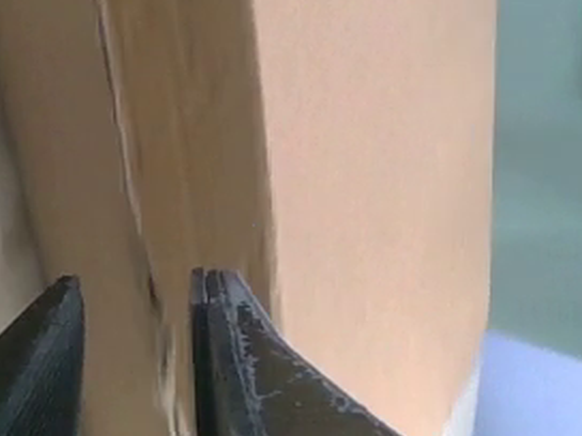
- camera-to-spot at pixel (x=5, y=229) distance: 19.5 centimeters
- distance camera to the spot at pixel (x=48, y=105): 17.5 centimeters
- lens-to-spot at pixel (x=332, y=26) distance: 19.1 centimeters
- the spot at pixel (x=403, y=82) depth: 24.4 centimeters
